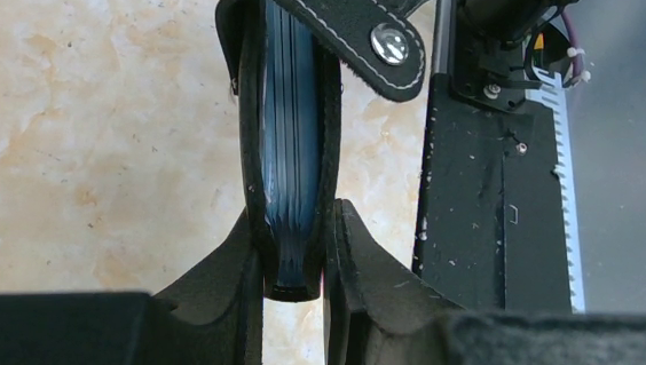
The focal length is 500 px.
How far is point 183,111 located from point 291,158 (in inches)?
9.35

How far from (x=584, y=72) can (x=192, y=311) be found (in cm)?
49.4

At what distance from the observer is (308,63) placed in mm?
111

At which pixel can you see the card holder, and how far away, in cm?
[296,114], 10.9 cm

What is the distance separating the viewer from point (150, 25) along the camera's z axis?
1.131ft

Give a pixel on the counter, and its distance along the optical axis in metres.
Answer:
[72, 102], 0.302 metres

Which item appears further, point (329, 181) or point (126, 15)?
point (126, 15)

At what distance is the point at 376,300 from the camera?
85 mm

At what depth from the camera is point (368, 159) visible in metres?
0.359

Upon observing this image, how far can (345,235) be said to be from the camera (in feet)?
0.397

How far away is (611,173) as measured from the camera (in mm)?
429

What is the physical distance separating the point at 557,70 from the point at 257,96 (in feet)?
1.457

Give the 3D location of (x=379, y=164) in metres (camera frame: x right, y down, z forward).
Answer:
(0.040, -0.014, 0.361)

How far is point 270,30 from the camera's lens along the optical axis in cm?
10.8

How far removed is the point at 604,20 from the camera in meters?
0.528

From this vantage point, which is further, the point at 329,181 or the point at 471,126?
the point at 471,126

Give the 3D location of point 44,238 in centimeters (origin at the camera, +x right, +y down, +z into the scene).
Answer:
(-15.3, 3.1, 26.6)

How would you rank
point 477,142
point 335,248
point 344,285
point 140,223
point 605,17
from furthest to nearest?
point 605,17, point 477,142, point 140,223, point 335,248, point 344,285

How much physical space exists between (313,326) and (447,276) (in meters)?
0.101
